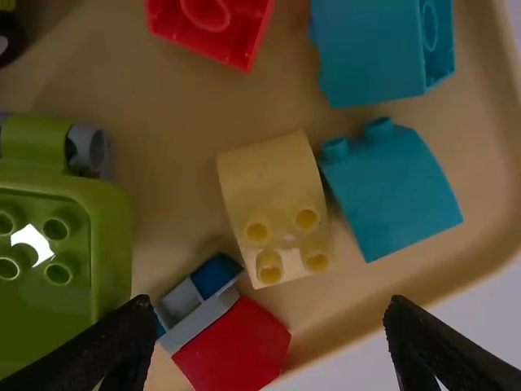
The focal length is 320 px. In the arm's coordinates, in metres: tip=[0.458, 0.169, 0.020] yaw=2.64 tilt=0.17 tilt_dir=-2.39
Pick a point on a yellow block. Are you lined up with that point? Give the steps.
Yellow block: pixel (276, 199)
Spot straight below the gripper: (266, 283)
Gap right in the picture ≈ 0.004 m
Gap up in the picture ≈ 0.031 m
Picture right, in the arm's axes = (cos(yaw), sin(yaw)) = (cos(2.64), sin(2.64)) = (-0.877, 0.481)
Picture up, in the arm's axes = (-sin(yaw), cos(yaw)) = (-0.481, -0.877)
Move = gap right × picture right + gap up × picture up = 0.004 × (-0.877, 0.481) + 0.031 × (-0.481, -0.877) = (-0.018, -0.025) m
Target = tip + move = (0.458, 0.169) + (-0.018, -0.025) = (0.440, 0.144) m
Distance to move = √((-0.018)² + (-0.025)²) = 0.031 m
Lined up (within 0.02 m)? 0.031 ≥ 0.02, so no
